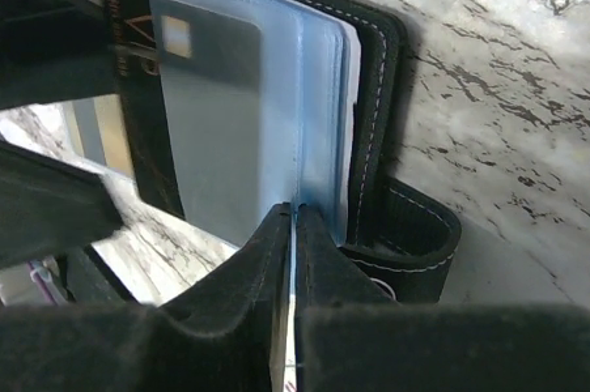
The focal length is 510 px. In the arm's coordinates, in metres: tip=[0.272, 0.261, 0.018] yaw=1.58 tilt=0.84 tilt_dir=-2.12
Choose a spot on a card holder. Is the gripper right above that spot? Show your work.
Card holder: at (390, 214)
Where the gripper would land: (320, 204)
Offset right in the image ≈ 0.028 m
Offset up in the image ≈ 0.010 m
Image right, in the arm's axes = (cos(yaw), sin(yaw)) = (cos(1.58), sin(1.58)) = (-0.009, 1.000)
Image up, in the arm's axes = (-sin(yaw), cos(yaw)) = (-1.000, -0.009)
Move = offset right × image right + offset up × image up = 0.028 × (-0.009, 1.000) + 0.010 × (-1.000, -0.009) = (-0.010, 0.028) m
Target = tip + move = (0.272, 0.261) + (-0.010, 0.028) = (0.262, 0.289) m
Length of the move = √((-0.010)² + 0.028²) = 0.030 m
Lined up (within 0.02 m)? 0.030 ≥ 0.02, so no
